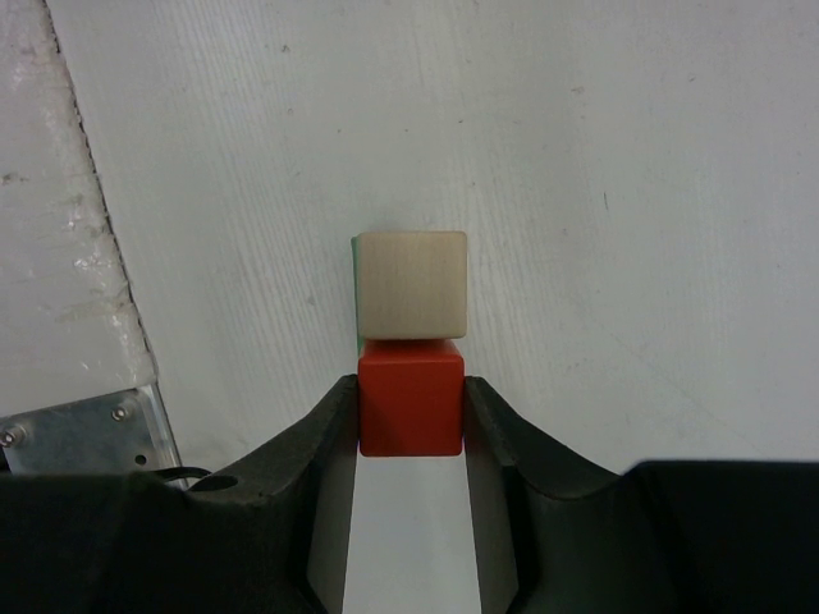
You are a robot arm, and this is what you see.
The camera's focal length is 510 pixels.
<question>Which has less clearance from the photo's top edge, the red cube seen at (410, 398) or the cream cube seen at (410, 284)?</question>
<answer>The cream cube.</answer>
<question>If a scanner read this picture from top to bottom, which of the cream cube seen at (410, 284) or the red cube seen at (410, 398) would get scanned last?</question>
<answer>The red cube.</answer>
